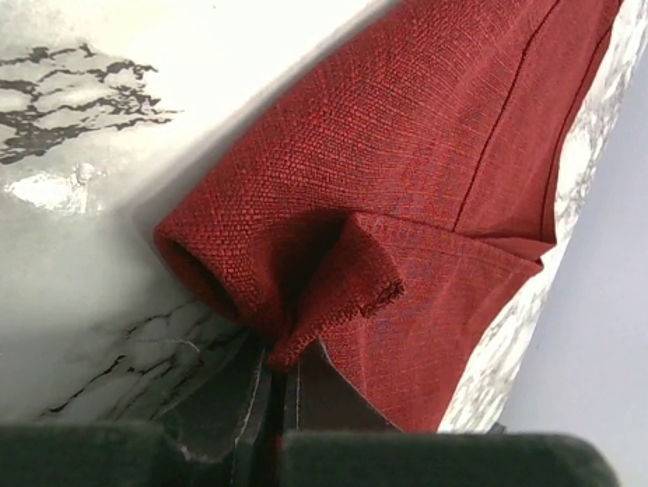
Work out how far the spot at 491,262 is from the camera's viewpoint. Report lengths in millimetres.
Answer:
286 mm
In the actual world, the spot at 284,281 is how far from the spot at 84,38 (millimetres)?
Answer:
71 mm
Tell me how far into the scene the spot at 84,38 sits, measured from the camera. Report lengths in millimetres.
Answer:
81 mm
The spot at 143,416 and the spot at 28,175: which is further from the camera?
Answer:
the spot at 143,416
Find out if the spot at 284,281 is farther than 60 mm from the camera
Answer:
yes
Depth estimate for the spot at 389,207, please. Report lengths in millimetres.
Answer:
175 mm
